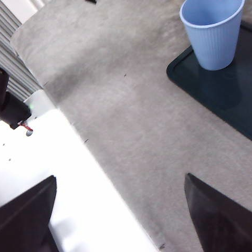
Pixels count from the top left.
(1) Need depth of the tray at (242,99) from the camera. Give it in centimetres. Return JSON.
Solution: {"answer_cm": 36.1}
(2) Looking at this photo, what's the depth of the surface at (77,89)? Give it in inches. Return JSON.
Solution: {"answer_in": 20.7}
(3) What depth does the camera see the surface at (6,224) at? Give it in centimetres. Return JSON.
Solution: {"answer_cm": 7.8}
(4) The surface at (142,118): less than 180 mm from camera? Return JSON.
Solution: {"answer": false}
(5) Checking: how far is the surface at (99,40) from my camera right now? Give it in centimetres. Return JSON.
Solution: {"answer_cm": 57.6}
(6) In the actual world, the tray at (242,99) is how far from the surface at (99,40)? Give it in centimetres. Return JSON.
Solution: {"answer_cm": 36.3}
